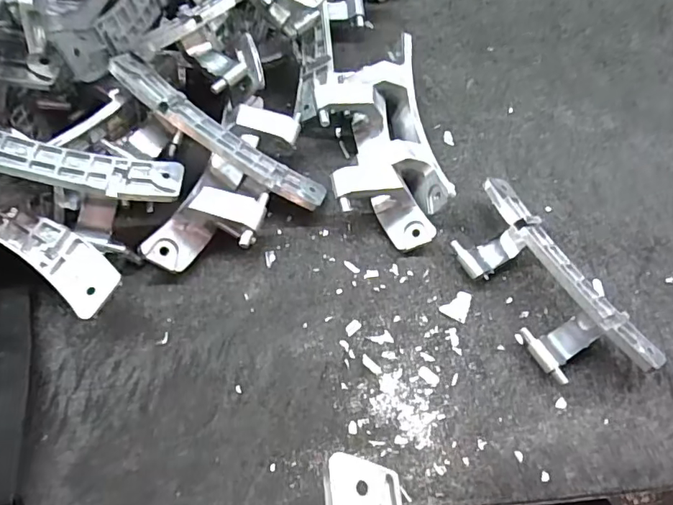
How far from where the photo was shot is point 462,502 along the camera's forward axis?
0.27m

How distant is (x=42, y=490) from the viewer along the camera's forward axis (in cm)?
28.1

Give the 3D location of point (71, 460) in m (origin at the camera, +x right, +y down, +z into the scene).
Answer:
(-0.142, 0.112, 0.290)

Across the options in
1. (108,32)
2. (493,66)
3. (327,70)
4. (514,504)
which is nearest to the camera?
(514,504)

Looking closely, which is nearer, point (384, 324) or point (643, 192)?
point (384, 324)

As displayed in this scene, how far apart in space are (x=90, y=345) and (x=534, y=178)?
32.2 cm

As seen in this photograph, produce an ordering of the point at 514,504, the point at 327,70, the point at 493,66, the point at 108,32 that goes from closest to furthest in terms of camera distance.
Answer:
the point at 514,504 < the point at 108,32 < the point at 327,70 < the point at 493,66

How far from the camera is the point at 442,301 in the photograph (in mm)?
330

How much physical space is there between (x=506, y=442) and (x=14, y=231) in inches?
12.15

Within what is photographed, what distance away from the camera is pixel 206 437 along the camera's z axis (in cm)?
29.3

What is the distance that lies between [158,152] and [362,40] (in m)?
0.21

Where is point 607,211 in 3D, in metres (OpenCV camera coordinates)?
(0.200, -0.031, 0.362)

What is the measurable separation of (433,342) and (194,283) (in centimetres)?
15.7

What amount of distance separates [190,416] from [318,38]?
28.5 cm

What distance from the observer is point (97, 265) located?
0.30 m

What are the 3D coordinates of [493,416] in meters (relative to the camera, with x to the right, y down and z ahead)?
(0.093, 0.097, 0.294)

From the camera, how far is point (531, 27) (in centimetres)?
45.6

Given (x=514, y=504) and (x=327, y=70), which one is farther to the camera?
(x=327, y=70)

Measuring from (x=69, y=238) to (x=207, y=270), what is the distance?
0.08 metres

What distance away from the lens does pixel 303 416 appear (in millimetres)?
297

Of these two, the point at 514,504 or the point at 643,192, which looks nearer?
the point at 514,504

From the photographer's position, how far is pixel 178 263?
0.33 m

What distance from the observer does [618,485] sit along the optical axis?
0.27m
